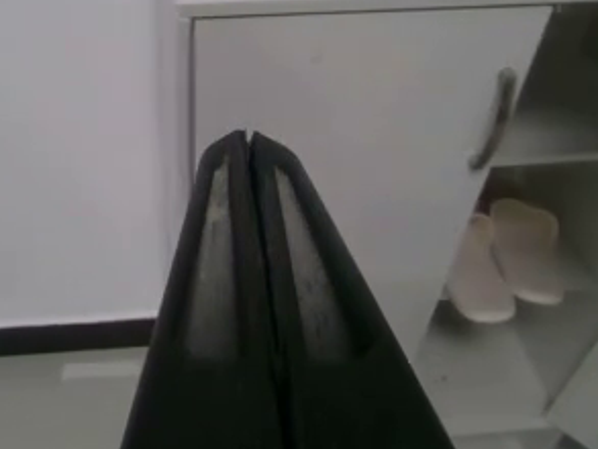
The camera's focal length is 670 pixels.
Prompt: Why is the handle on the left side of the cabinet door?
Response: The handle is actually near the right edge of the door, not the left.

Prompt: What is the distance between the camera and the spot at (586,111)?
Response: ~29.3 in.

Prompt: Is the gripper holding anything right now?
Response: No, its black fingers are closed together with nothing visible between them.

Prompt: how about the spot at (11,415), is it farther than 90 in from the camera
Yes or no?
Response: No.

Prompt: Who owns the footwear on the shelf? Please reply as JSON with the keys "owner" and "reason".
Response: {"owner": null, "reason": "The photo can't show who owns it."}

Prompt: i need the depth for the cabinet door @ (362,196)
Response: ~22.0 in.

